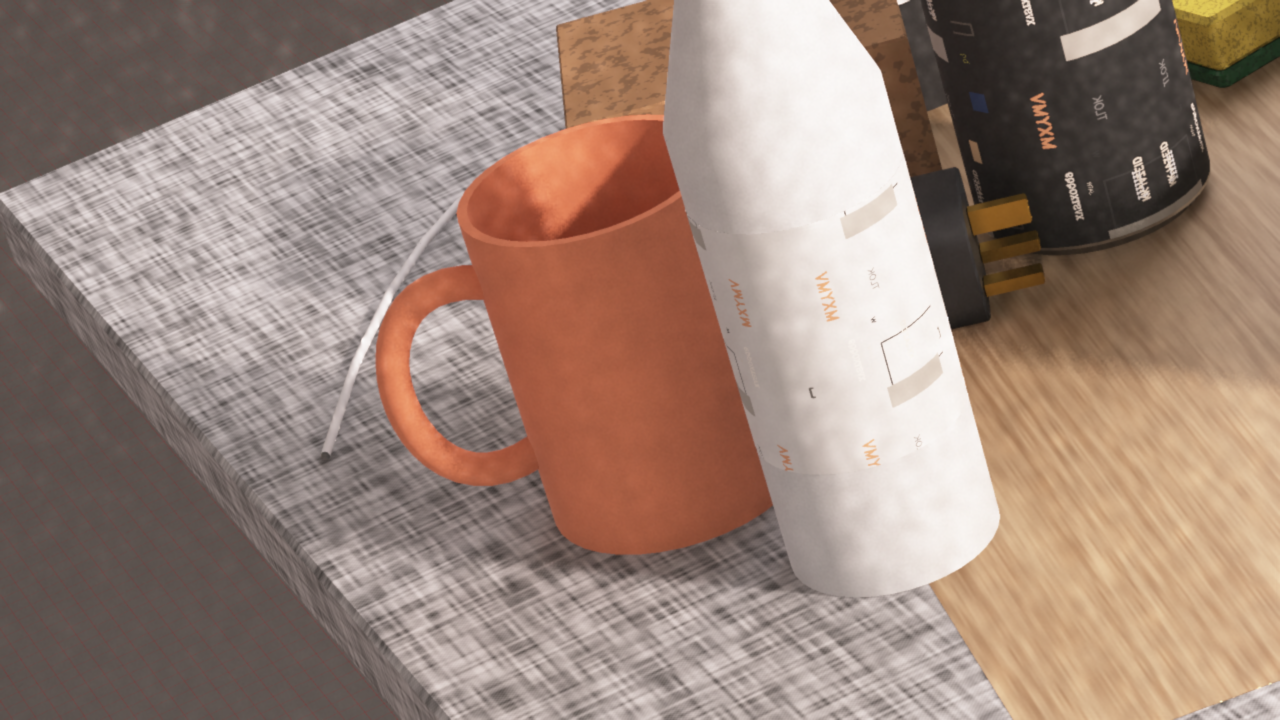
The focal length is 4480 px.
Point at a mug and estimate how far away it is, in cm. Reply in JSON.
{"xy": [592, 345], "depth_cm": 124.7}
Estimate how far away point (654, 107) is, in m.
1.38
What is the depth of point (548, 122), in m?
1.56
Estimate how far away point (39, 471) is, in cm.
348.8
